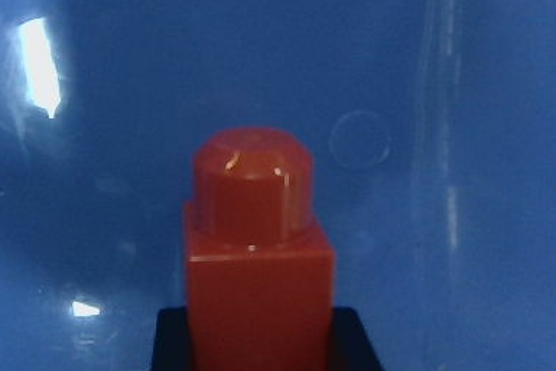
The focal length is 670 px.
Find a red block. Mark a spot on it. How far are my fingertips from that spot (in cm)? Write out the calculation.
Where the fingertips would meet: pixel (256, 349), depth ≈ 16.0 cm
Red block: pixel (260, 257), depth ≈ 13.9 cm
Forward = object depth - fingertip depth = 13.9 - 16.0 = -2.1 cm
Right of the fingertips ≈ -0.1 cm
Down from the fingertips ≈ -2.7 cm
Distance = √(forward² + right² + down²) = √((-2.1)² + (-0.1)² + (-2.7)²) = 3.4 cm
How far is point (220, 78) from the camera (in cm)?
16.3
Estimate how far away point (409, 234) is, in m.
0.18
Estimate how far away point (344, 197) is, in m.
0.17
